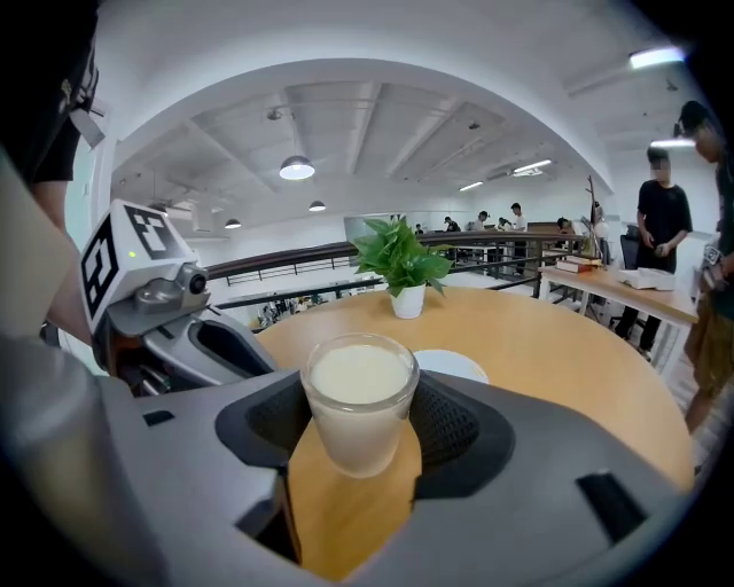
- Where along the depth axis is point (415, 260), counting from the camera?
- 0.45 m.
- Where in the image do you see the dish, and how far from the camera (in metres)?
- (453, 367), 0.26 m
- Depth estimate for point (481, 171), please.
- 4.31 m.
